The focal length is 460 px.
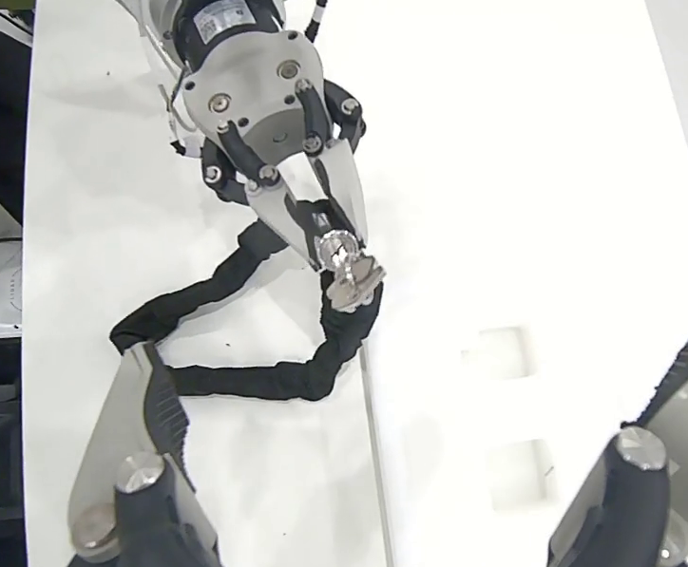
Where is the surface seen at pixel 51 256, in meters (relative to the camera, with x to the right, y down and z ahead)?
(-0.236, -0.018, 0.390)

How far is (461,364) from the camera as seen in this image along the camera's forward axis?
32.8 cm

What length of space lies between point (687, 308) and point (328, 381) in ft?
1.081

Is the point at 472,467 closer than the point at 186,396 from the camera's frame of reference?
Yes

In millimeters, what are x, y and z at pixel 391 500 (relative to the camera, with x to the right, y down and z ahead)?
(28, 151, 297)

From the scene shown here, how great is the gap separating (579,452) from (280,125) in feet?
0.986

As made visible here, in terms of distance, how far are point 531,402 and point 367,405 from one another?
12.8 centimetres

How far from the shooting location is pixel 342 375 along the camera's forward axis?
36.1 centimetres

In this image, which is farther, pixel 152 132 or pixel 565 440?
pixel 152 132

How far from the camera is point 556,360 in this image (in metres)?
0.328

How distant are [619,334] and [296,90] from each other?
30.6cm

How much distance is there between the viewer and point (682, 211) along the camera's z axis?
39.5 centimetres

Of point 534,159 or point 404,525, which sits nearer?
point 404,525

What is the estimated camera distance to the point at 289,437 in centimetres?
34.9

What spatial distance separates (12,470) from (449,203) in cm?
68.1

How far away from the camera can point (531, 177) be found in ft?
1.323

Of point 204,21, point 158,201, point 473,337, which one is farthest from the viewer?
point 158,201

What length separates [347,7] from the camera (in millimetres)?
450

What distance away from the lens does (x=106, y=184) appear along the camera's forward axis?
1.335 feet

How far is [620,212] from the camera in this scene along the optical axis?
39.4cm

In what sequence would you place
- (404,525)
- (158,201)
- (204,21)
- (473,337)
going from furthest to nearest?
(158,201), (473,337), (404,525), (204,21)

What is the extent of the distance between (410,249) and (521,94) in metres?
0.195

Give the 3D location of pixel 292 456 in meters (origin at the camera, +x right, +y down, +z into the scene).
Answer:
(-0.044, 0.136, 0.345)
